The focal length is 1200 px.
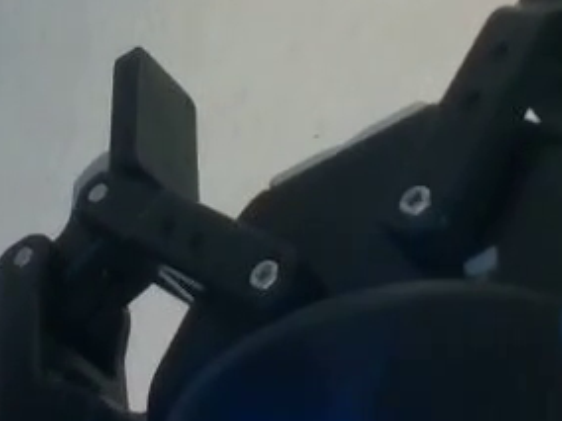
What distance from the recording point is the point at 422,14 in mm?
438

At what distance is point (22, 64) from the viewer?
43.4cm

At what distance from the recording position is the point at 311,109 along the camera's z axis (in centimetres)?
46.5

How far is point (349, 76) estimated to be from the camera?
455 millimetres

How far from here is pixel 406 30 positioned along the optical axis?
1.452 ft

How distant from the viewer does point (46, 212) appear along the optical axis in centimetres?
48.8

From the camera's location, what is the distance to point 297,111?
1.525 feet

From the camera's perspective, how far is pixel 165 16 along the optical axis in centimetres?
42.5
